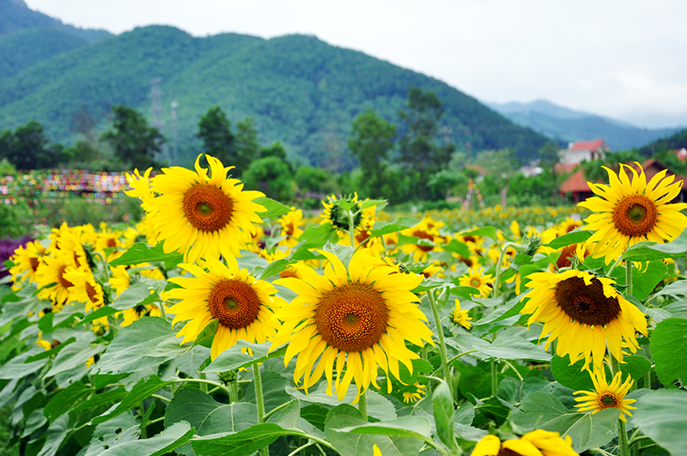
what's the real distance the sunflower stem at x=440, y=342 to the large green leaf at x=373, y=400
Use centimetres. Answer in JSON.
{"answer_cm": 12.4}
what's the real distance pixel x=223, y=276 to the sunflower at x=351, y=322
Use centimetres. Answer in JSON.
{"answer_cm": 19.1}
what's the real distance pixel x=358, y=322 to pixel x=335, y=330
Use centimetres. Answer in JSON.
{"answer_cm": 3.3}
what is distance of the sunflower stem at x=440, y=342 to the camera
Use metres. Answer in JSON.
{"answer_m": 0.777}
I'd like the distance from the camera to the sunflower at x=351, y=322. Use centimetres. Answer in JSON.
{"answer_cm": 75.8}
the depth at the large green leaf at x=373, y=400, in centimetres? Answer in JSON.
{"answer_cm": 77.0}
